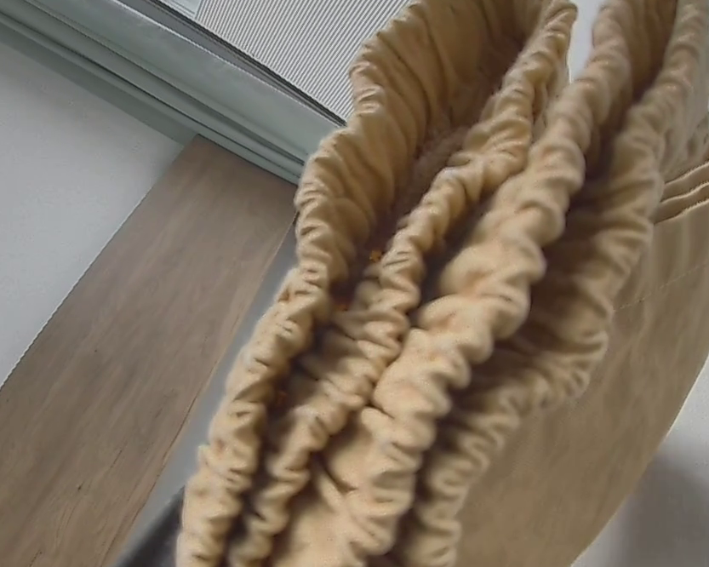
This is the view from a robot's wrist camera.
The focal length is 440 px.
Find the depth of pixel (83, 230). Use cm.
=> The camera is 100.6 centimetres from pixel (83, 230).
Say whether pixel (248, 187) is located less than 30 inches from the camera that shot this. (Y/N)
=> N.
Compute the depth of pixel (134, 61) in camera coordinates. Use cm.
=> It's roughly 100.7 centimetres from the lens.
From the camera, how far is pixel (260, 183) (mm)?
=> The depth is 1266 millimetres.
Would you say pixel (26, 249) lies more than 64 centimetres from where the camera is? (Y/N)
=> Y.
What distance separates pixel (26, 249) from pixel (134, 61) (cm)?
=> ~58.6 centimetres
